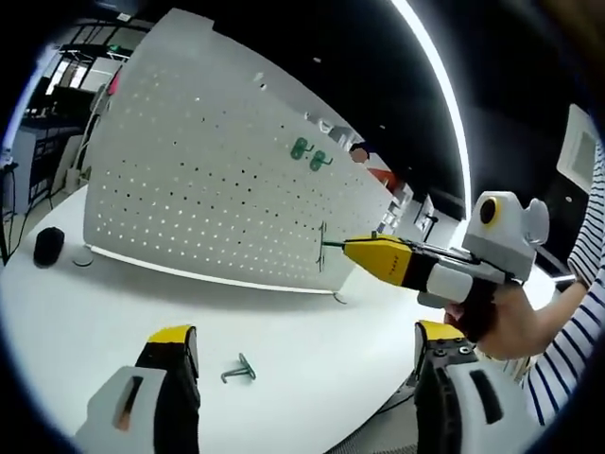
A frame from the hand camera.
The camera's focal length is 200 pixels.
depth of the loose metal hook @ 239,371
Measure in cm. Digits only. 21.5
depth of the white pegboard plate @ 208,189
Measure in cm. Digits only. 30.4
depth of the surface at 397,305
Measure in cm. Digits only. 83.2
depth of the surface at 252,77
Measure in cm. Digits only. 208.6
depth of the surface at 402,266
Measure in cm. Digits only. 12.1
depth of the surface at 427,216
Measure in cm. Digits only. 198.8
